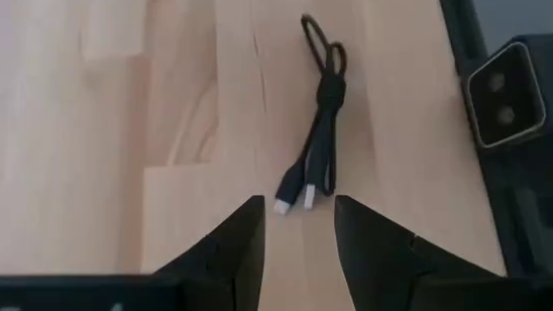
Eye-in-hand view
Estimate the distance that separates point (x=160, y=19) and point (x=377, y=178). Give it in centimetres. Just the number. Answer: 17.7
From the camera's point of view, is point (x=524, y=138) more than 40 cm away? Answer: no
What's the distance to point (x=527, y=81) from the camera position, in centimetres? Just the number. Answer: 14.6
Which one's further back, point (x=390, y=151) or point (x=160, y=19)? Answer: point (x=160, y=19)
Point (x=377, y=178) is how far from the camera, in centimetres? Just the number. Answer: 18.7
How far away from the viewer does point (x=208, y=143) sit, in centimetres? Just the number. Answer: 19.7
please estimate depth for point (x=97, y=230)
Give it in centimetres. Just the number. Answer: 18.6
